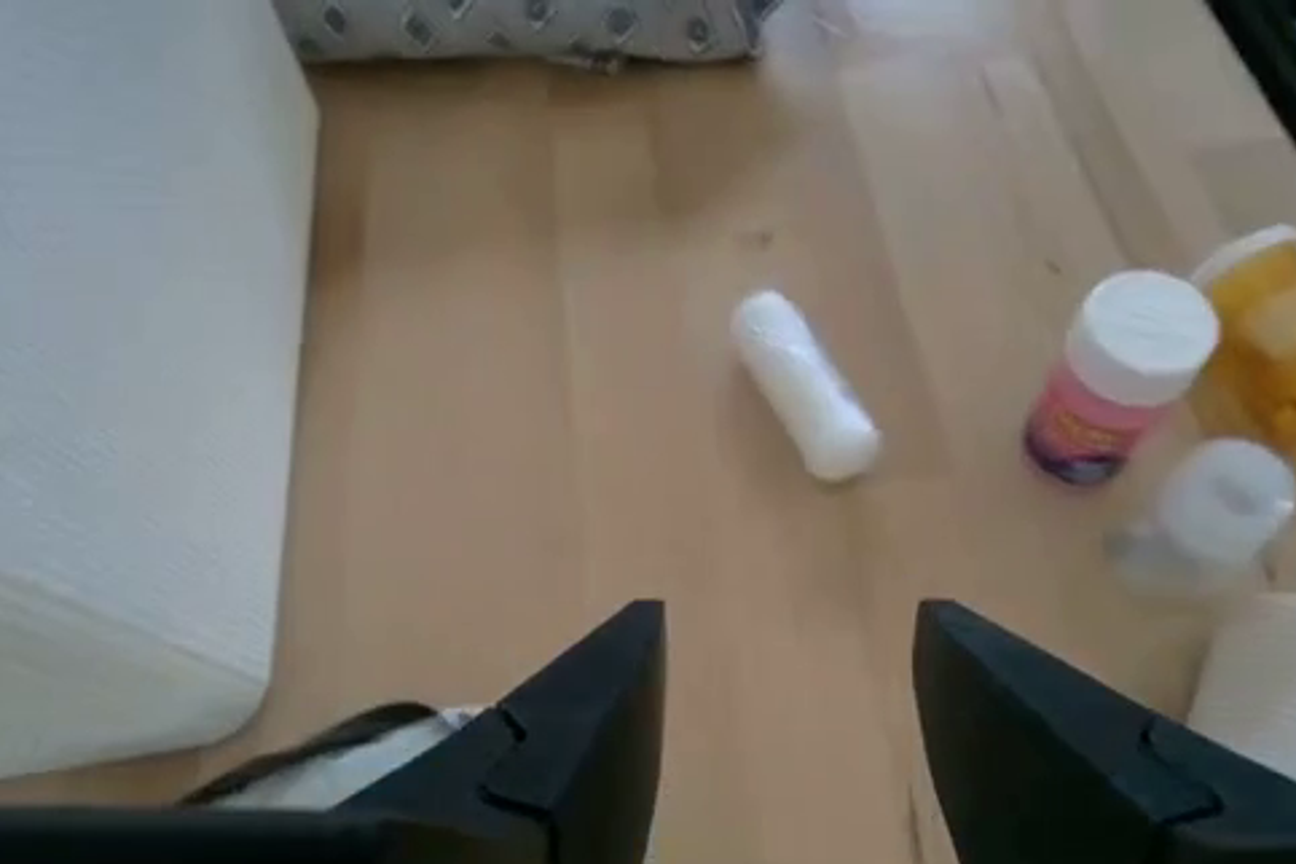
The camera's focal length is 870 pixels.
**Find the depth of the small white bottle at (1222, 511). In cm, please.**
25.2

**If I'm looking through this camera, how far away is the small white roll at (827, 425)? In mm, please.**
316

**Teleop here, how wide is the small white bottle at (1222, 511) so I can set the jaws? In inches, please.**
1.3

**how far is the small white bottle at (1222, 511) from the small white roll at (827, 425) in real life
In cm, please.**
12.7

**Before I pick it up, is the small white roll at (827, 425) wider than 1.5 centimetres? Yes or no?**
Yes

